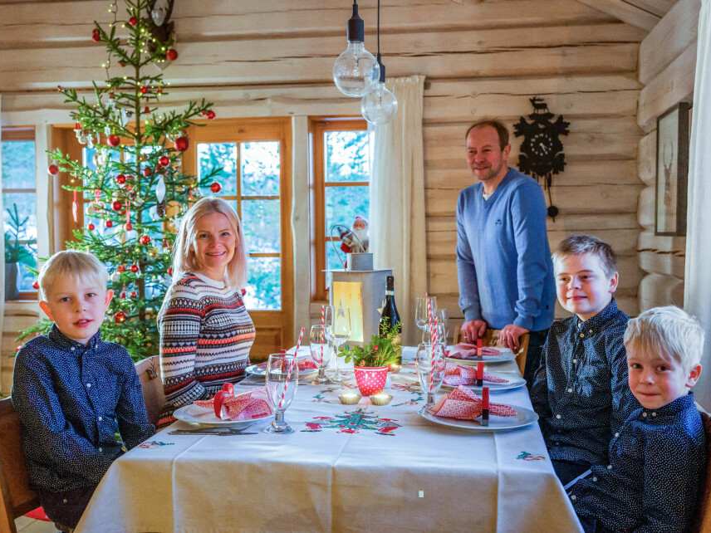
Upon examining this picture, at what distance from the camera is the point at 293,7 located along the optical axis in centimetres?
453

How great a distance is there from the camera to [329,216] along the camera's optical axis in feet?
15.8

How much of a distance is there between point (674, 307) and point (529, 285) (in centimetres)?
142

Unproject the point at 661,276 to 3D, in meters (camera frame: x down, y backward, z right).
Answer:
(0.06, -3.80, 1.87)

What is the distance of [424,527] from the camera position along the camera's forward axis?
1.30m

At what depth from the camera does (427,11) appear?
14.4 ft

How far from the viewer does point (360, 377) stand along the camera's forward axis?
1923 mm

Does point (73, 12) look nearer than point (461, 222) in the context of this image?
No

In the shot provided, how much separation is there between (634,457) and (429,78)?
3417mm

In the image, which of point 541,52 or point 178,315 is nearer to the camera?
point 178,315

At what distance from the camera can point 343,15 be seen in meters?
4.48

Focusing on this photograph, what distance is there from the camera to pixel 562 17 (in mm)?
4240

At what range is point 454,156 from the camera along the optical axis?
443cm

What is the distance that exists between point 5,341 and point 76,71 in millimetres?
2187

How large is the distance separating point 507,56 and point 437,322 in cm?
286

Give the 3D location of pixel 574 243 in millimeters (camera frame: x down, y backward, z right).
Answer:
(-74, -2026, 710)

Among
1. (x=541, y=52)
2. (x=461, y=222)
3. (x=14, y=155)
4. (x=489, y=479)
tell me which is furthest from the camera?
(x=14, y=155)

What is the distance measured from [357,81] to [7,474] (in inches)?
63.8

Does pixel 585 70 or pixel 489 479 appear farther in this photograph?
pixel 585 70

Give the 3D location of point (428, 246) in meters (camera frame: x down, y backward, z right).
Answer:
(-0.14, -4.50, 0.52)

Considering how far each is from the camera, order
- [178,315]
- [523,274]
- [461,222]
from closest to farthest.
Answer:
[178,315] < [523,274] < [461,222]

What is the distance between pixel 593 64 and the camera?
4.23 metres

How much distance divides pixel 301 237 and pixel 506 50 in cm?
195
